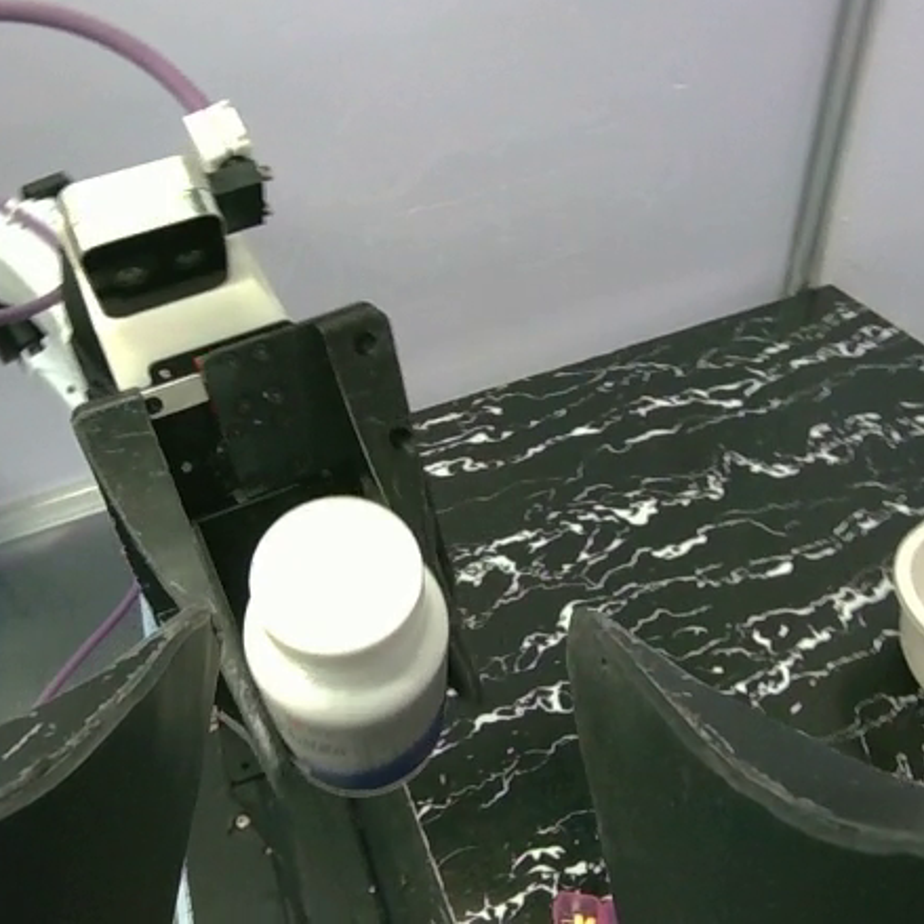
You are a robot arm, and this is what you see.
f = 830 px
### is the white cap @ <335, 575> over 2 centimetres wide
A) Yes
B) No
A

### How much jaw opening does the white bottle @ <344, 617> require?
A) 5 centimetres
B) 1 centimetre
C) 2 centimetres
A

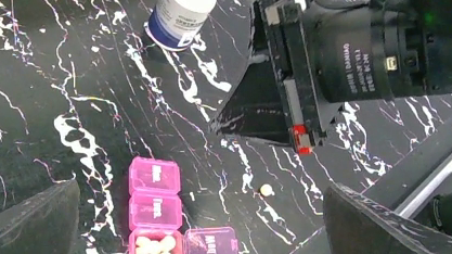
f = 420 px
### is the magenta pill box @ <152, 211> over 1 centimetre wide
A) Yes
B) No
A

